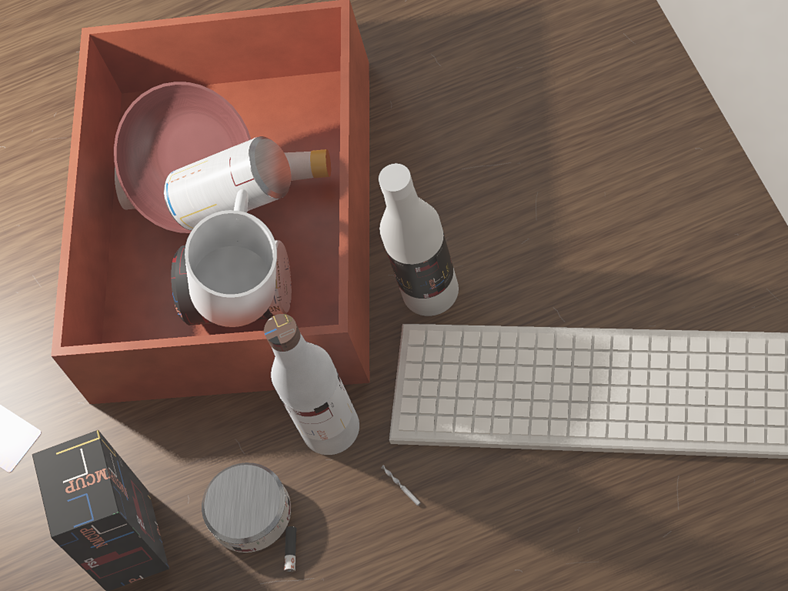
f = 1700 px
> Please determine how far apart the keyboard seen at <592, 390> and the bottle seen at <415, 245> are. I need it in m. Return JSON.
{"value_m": 0.23}
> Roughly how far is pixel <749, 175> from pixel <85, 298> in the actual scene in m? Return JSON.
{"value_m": 0.71}
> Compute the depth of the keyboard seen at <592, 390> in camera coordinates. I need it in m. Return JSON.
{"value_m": 1.68}
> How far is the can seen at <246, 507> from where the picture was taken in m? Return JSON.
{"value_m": 1.67}
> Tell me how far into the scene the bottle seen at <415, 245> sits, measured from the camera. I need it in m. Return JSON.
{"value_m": 1.64}
